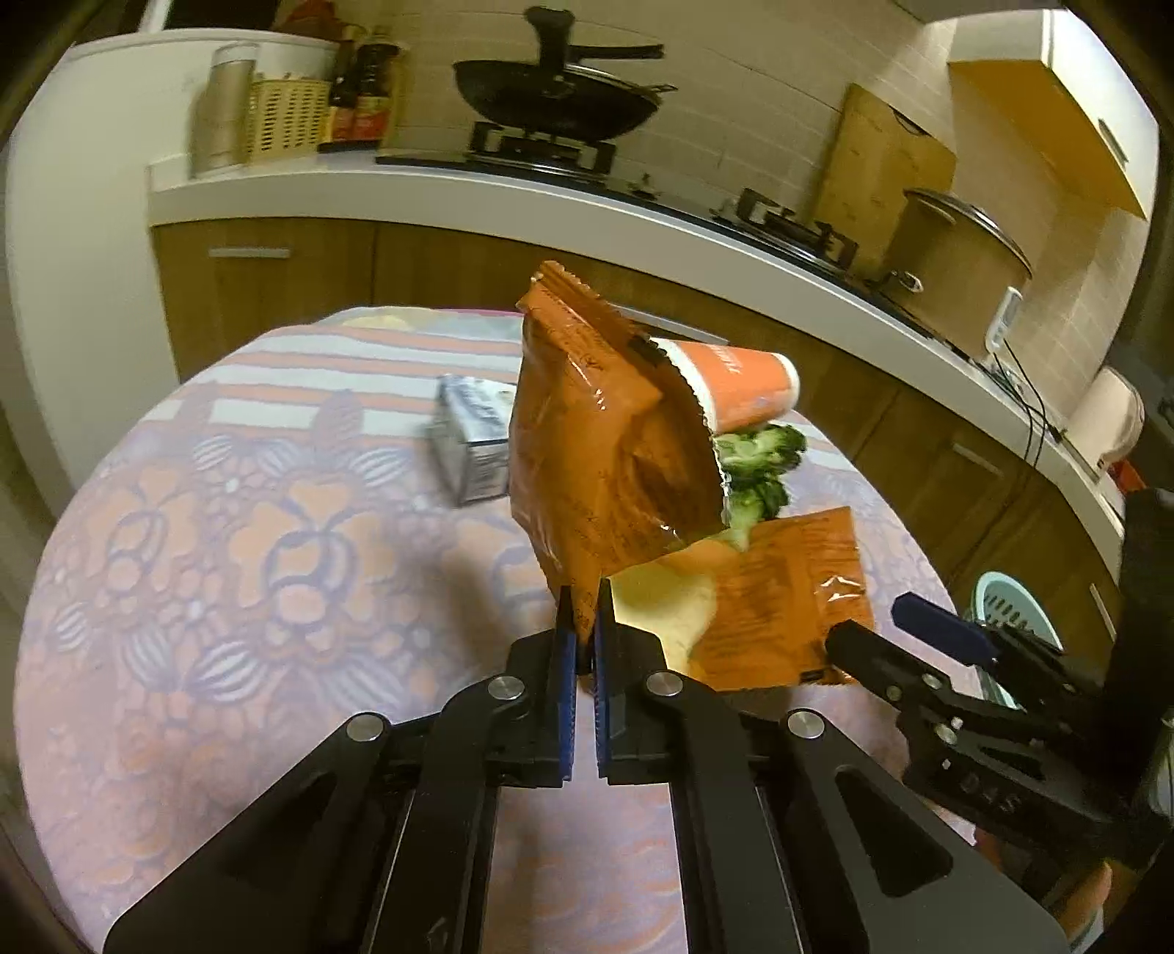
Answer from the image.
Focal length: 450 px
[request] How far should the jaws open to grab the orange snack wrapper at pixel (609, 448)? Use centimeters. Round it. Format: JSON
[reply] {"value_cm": 5}
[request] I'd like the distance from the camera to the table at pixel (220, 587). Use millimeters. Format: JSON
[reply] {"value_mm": 136}
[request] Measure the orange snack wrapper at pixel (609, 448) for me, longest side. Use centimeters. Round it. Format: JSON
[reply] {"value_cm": 7}
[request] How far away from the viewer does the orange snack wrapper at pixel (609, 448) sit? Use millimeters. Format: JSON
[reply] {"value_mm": 101}
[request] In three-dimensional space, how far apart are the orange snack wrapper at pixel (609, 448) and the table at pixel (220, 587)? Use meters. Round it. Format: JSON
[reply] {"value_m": 0.17}
